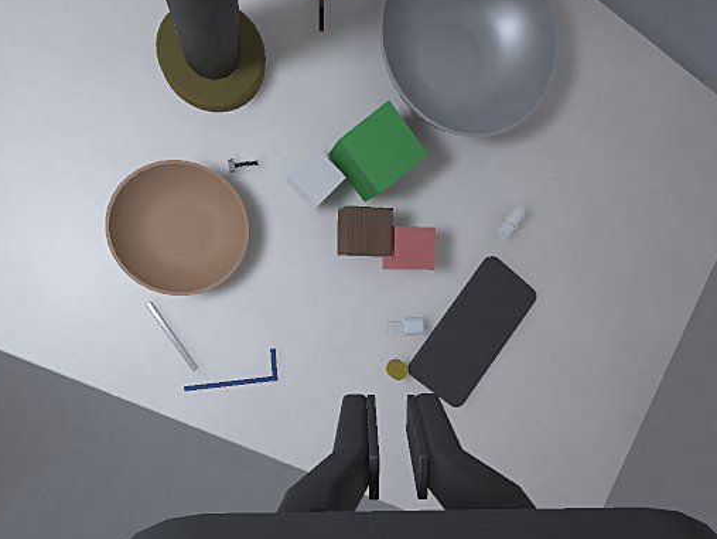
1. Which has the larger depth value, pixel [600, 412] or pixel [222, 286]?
Pixel [600, 412].
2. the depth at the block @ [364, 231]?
42.4 centimeters.
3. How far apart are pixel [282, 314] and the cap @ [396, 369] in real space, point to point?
12.4 centimeters.
